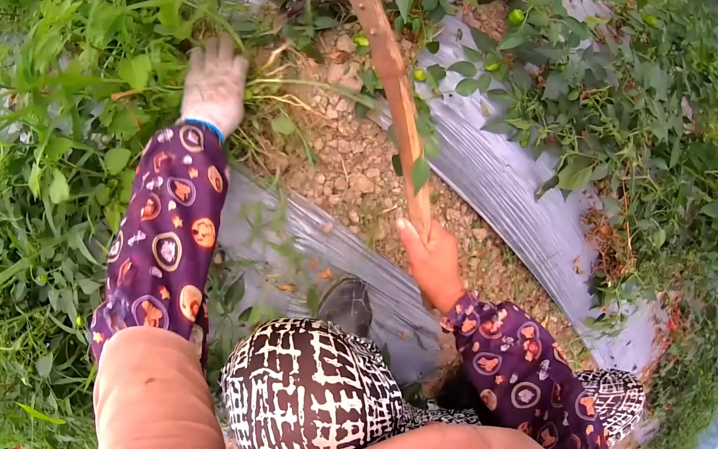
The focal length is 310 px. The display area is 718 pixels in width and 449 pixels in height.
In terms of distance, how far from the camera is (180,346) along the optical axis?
0.629 ft

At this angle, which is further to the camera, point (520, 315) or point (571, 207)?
point (571, 207)

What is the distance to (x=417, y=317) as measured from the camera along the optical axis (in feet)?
1.986

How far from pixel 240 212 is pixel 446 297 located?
35.3cm

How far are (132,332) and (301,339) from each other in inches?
5.11

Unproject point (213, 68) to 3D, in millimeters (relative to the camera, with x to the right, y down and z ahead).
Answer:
(-204, -234, 369)

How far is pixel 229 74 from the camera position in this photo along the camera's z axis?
0.379 m

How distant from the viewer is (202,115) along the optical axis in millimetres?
349

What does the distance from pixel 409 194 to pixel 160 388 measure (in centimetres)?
33.2

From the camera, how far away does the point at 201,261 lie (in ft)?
0.817

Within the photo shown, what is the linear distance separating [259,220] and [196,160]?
21.0 centimetres

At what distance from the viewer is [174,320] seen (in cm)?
20.3

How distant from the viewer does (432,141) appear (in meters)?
0.361

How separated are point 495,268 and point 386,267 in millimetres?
258

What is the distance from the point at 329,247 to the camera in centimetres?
53.9

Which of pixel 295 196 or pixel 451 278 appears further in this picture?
pixel 295 196

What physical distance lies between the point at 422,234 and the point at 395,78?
0.195 meters

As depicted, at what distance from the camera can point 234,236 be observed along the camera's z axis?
499 mm

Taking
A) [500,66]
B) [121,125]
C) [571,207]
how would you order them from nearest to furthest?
[121,125] < [500,66] < [571,207]

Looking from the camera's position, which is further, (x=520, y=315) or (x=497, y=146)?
(x=497, y=146)

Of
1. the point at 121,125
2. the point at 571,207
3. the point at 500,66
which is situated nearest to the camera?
the point at 121,125

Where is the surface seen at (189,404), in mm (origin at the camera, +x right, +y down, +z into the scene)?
(-113, 124, 159)

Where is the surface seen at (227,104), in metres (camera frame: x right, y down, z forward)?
(-0.177, -0.171, 0.374)
